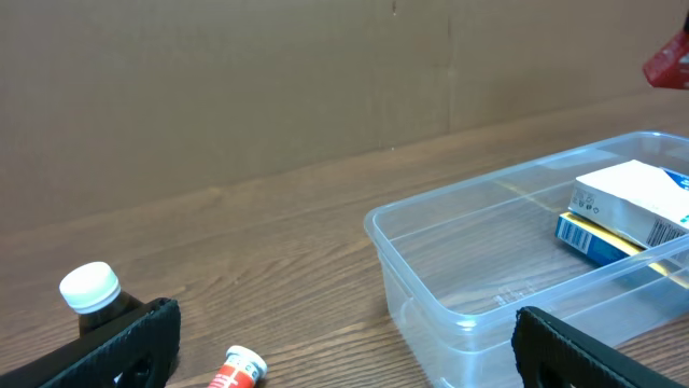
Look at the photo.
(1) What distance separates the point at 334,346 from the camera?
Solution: Estimated at 291 millimeters.
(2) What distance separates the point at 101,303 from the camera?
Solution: Estimated at 226 millimeters.
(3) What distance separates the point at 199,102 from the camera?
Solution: Estimated at 528 millimeters.
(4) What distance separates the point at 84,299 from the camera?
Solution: Estimated at 216 millimeters.
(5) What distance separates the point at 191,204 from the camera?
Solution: Estimated at 554 millimeters.
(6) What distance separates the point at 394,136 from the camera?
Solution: Estimated at 641 millimeters.
